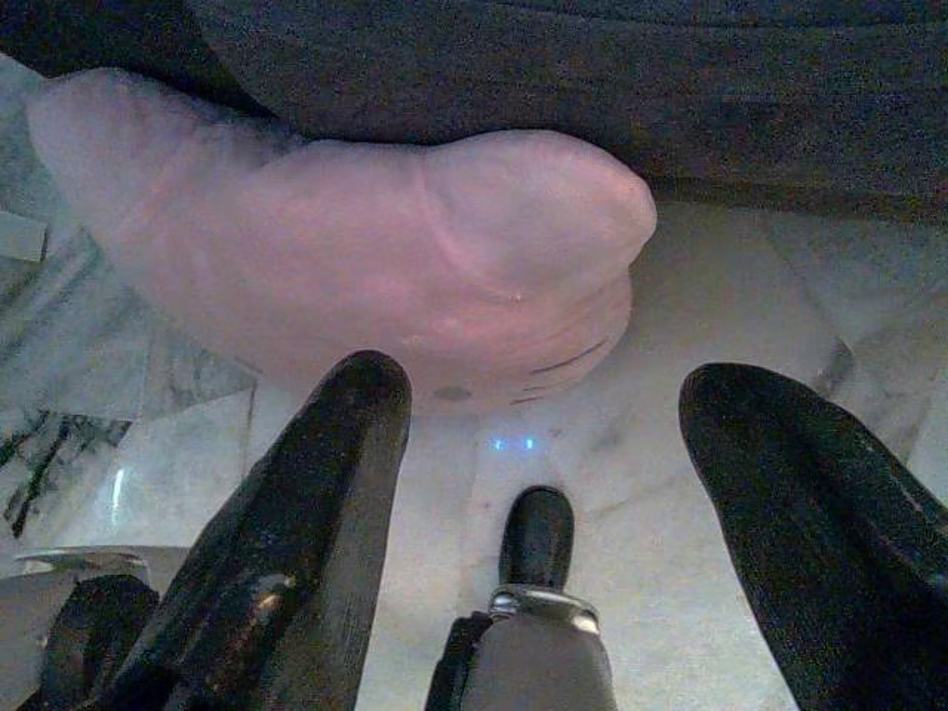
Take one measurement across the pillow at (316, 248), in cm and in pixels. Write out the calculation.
True size: about 40.8 cm
Endpoints: (77, 214), (630, 293)
Size in the image = sqrt((630 - 77)^2 + (293 - 214)^2) = 559 px
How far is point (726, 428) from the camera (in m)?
0.086
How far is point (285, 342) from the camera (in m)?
0.455
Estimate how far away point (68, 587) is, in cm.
31.2
